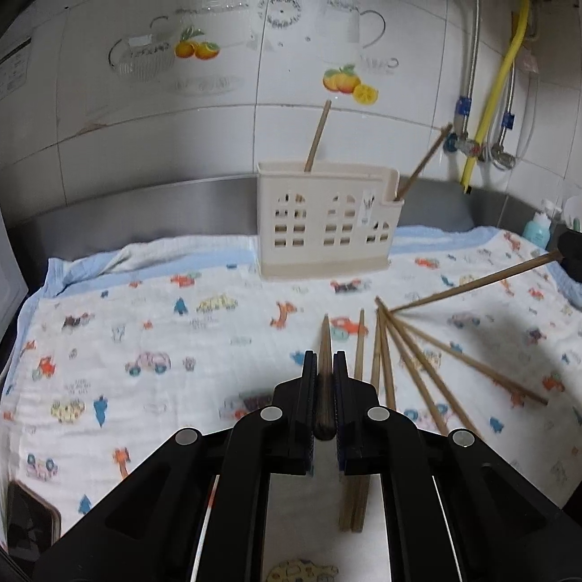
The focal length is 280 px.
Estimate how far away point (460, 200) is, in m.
0.55
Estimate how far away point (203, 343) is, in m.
0.26
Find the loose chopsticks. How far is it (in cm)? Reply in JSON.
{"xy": [409, 364], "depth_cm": 26.3}
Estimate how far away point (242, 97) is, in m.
0.32
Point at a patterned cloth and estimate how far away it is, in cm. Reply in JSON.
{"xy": [144, 323], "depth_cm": 26.7}
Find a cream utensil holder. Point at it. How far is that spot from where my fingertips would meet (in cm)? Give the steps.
Where the fingertips would meet: pixel (325, 361), depth ≈ 13.1 cm
Cream utensil holder: pixel (323, 224), depth ≈ 33.0 cm
Ahead = object depth - fingertip depth = 33.0 - 13.1 = 19.9 cm
Right of the fingertips ≈ -0.3 cm
Down from the fingertips ≈ -11.4 cm
Total distance = √(ahead² + right² + down²) = √(19.9² + (-0.3)² + (-11.4)²) = 22.9 cm
